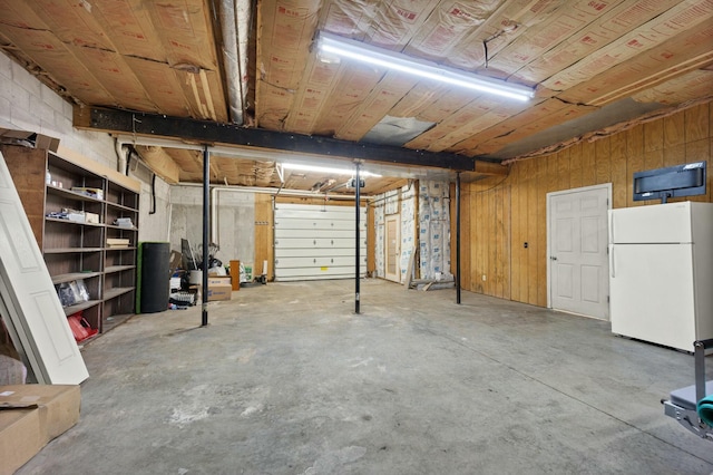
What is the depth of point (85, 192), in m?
3.38
